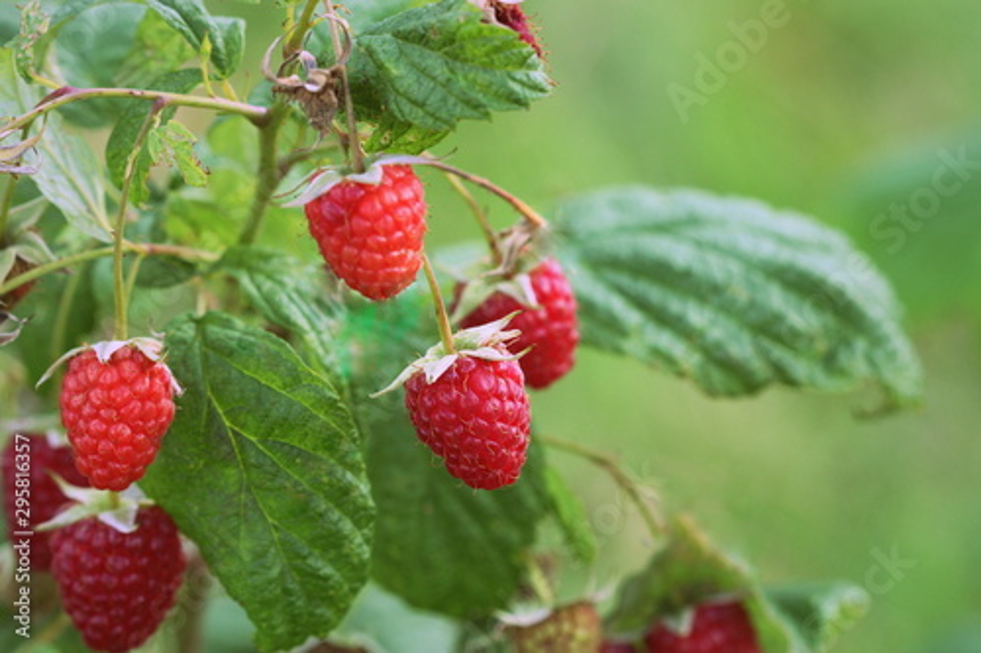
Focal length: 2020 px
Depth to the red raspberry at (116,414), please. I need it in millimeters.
About 289 millimeters.
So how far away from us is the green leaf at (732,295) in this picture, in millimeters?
Maybe 420 millimeters.
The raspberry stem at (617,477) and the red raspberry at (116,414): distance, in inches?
Estimated: 4.9 inches.
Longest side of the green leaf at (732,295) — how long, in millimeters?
Estimated 80 millimeters.
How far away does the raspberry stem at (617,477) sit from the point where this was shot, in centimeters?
It's roughly 38.6 centimeters from the lens.
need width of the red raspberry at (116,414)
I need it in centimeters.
About 2.0 centimeters across.
